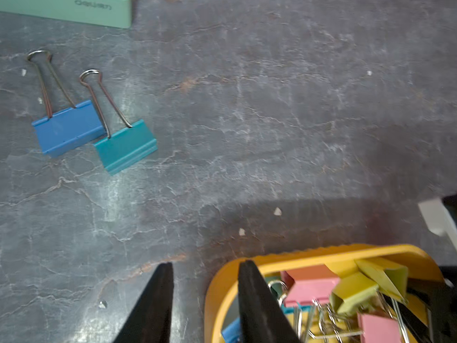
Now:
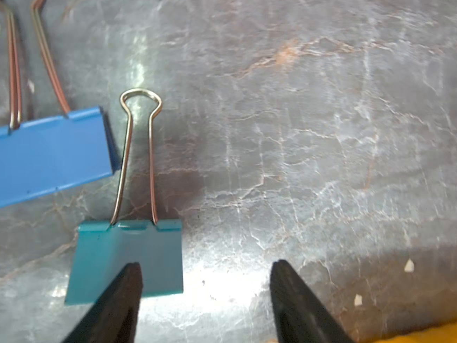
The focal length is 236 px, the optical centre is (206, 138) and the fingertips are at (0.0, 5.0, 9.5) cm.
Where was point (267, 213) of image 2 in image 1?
[177, 173]
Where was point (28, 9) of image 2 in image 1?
[45, 62]
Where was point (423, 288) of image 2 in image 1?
[289, 227]
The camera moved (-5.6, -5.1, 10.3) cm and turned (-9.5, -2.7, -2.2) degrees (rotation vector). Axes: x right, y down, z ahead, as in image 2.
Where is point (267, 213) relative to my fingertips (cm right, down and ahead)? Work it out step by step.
Match in image 1: (177, 173)
Lens distortion: small
Corrected for the turn = (177, 173) rotated by (9.5, 2.7, 2.2) degrees = (188, 133)
Disparity in y = 133 - 213 = -80 px
Pixels from centre = 133 - 138 = -5 px
Depth = (focal length * move down - pixels from centre * move ahead) / disparity = (236 * (-5.1) - (-5) * 10.3) / (-80) = (-1203.6 - (-51.5)) / (-80) = -1152.1 / (-80) = 14.4 cm
Right of the camera ~ 3.7 cm
Down from the camera ~ 4.3 cm
From the fingertips = (right, down, depth) - fingertips = (3.7, 4.3, 14.4) - (0.0, 5.0, 9.5) = (3.7, -0.7, 4.9) cm
Would closing now pinch that exact spot? no
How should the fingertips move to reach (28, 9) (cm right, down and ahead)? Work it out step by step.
Match in image 1: (45, 62)
Lens distortion: small, but non-square pixels can throw off triangulation
Estimated depth ~ 11.6 cm
Right of the camera ~ -8.8 cm
Down from the camera ~ -5.9 cm
From the fingertips = (right, down, depth) - fingertips = (-8.8, -5.9, 11.6) - (0.0, 5.0, 9.5) = (-8.8, -10.9, 2.1) cm
Would closing now pinch that exact spot? no
